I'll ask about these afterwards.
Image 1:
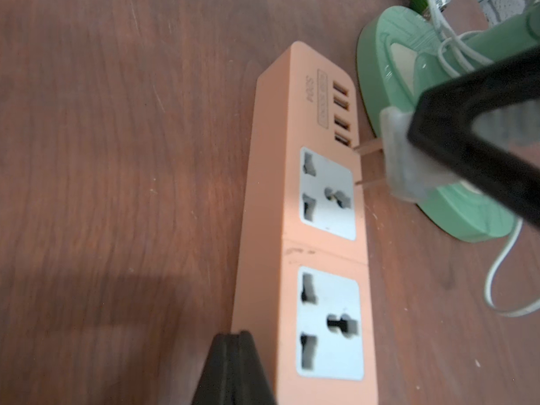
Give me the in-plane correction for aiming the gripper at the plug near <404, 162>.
53 millimetres right, then 48 millimetres up
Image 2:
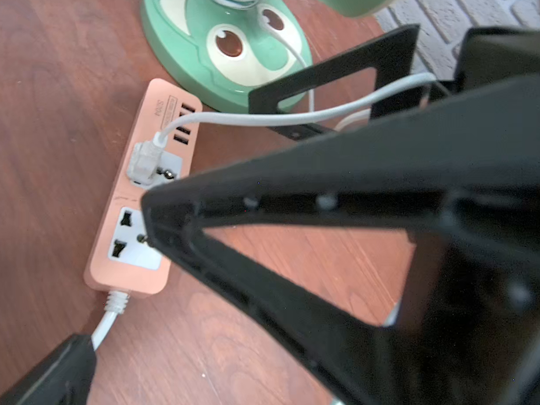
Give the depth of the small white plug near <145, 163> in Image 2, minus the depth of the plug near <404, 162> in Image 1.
122 millimetres
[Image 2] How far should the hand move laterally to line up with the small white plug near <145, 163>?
65 millimetres left
